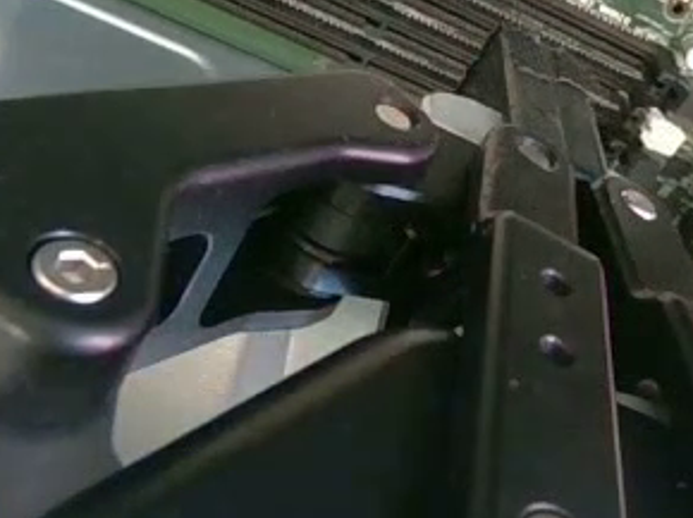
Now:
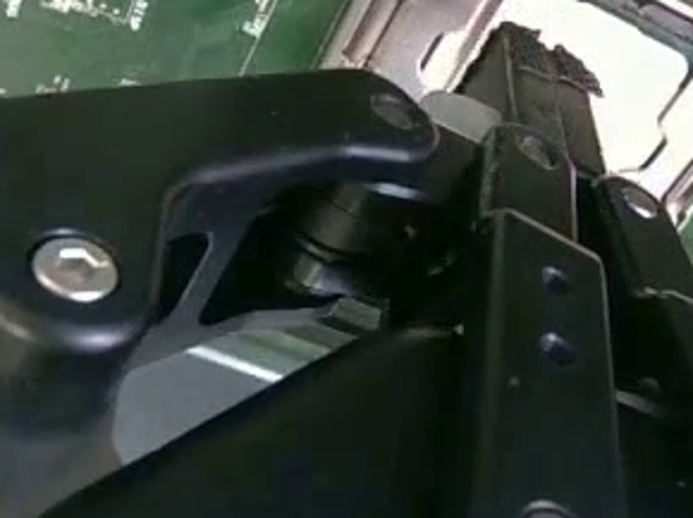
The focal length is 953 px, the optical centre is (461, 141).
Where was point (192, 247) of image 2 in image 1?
on the gripper
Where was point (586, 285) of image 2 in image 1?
on the gripper
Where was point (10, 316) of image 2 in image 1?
on the gripper
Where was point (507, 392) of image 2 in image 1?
on the gripper
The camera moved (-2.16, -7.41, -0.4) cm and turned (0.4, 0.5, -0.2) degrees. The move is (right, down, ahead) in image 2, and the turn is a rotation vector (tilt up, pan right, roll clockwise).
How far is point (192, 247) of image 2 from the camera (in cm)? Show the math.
Match in image 1: it moves with the camera, so can't triangulate
Depth by eye ~ 9.1 cm
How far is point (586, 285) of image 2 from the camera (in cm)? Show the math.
Match in image 1: it moves with the camera, so can't triangulate
Depth by eye ~ 9.4 cm
